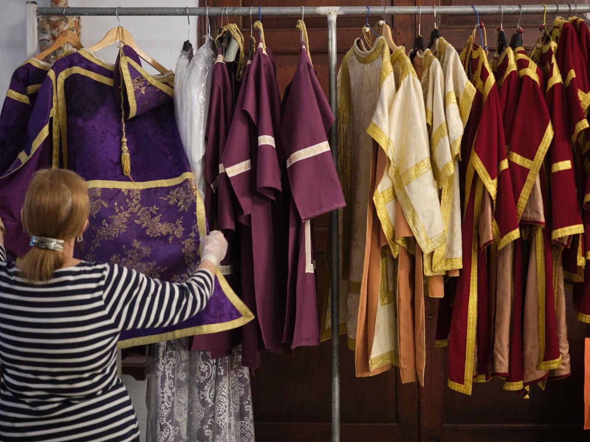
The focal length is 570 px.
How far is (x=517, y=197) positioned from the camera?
1769 millimetres

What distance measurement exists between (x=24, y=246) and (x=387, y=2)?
1912mm

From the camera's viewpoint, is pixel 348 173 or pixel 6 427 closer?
pixel 6 427

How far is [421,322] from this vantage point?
180 centimetres

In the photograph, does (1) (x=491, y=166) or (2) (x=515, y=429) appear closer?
(1) (x=491, y=166)

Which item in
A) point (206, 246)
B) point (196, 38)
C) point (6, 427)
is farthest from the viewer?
point (196, 38)

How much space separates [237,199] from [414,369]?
808mm

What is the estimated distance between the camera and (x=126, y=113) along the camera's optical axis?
6.09ft

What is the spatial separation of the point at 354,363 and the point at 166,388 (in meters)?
1.20

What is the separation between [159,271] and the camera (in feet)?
5.92

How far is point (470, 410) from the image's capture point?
278 cm

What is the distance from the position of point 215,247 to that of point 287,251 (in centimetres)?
29

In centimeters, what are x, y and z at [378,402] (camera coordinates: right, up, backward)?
(41, -90, -279)

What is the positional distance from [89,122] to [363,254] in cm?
99

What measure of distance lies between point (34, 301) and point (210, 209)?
0.67m

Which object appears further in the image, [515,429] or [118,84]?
[515,429]

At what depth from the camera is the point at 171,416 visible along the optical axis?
187 cm

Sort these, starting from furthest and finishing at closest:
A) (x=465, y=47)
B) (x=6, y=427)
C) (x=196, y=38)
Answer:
1. (x=196, y=38)
2. (x=465, y=47)
3. (x=6, y=427)

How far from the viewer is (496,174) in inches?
68.7

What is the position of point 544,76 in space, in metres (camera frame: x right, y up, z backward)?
(0.83, 0.48, -1.87)

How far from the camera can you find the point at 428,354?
2704 mm

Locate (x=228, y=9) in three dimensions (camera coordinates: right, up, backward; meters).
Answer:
(-0.23, 0.73, -1.95)

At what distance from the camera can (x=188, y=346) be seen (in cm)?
189
